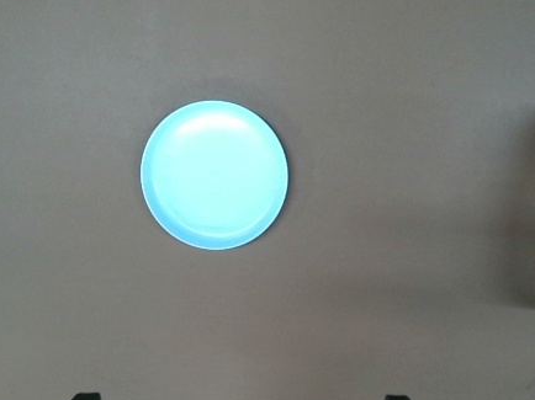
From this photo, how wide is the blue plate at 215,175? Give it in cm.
18.6
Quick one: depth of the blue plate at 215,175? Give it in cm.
60.6
